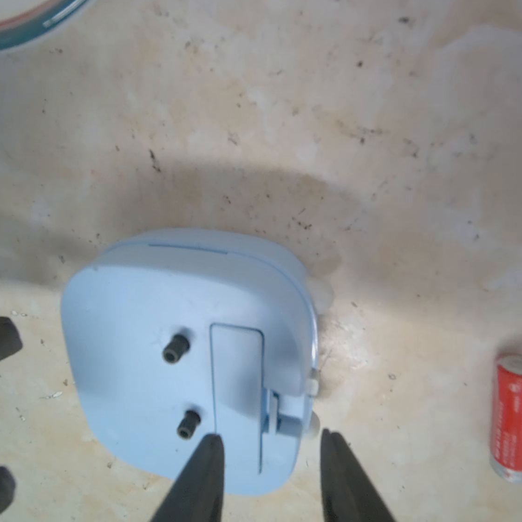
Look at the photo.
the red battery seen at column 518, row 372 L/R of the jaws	right
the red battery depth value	11 centimeters
